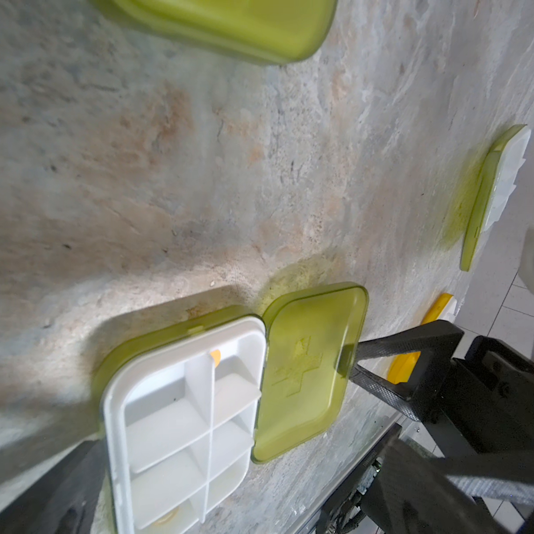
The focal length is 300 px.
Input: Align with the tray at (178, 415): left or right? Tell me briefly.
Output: Left, judging by the image.
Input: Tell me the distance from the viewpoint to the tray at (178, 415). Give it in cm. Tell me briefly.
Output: 11.2 cm or so.
